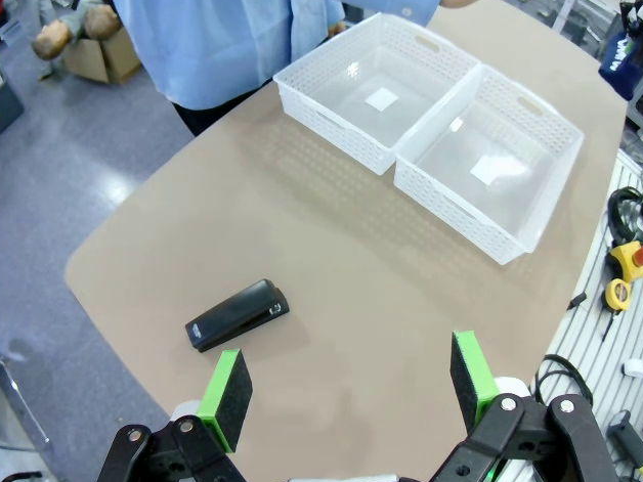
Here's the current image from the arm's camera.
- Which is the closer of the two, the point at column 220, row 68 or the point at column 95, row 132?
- The point at column 220, row 68 sits closer.
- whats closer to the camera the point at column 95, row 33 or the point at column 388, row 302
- The point at column 388, row 302 is the nearer one.
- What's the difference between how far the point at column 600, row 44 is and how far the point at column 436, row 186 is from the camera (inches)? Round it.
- That's about 58 inches.
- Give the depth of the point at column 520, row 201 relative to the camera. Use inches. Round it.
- That's 20 inches.
